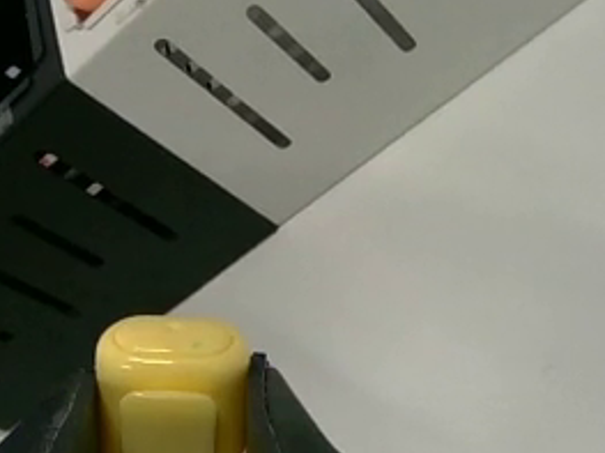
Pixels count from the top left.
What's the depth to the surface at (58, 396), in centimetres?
12.9 centimetres
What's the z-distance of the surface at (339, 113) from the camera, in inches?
14.5 inches
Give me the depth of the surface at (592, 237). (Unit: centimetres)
31.9 centimetres
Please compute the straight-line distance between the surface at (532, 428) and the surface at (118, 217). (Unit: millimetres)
182 millimetres
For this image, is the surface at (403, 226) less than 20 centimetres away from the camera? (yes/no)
no
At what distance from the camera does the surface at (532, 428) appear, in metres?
0.300 metres
